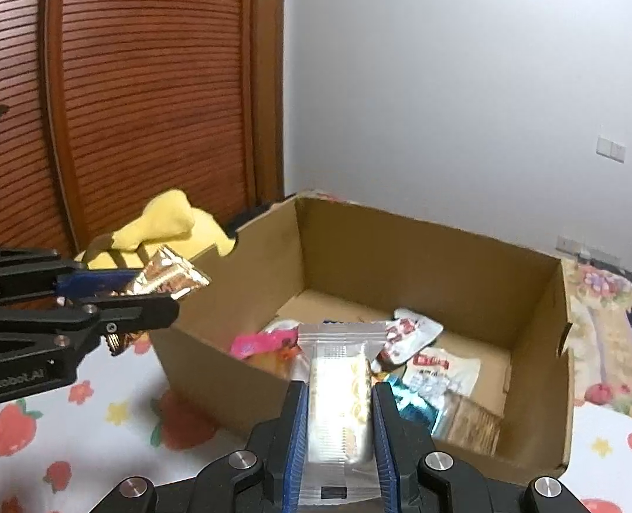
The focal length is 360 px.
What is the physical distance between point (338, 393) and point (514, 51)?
1983 millimetres

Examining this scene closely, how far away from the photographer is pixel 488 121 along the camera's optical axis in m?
1.668

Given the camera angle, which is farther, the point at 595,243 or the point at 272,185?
the point at 272,185

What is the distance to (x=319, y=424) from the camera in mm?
105

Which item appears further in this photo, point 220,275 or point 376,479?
point 220,275

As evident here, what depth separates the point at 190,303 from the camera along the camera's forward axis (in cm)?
30.5

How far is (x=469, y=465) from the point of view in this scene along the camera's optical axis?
67mm

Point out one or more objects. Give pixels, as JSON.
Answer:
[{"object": "clear-wrapped pale yellow cake", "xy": [339, 409]}]

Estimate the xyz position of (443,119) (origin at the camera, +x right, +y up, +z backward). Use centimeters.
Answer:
(67.9, 77.2, -179.4)

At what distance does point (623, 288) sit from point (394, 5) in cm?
178.0

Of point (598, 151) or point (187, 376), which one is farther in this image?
point (598, 151)

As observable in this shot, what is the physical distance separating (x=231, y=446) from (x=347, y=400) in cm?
21.4

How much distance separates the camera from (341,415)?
0.347ft

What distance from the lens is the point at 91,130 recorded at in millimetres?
735

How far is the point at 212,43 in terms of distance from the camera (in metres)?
0.981

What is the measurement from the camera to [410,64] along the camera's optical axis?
1.746m

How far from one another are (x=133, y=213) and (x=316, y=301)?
0.722 meters

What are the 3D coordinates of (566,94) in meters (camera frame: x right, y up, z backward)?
(1.233, 0.873, -1.371)
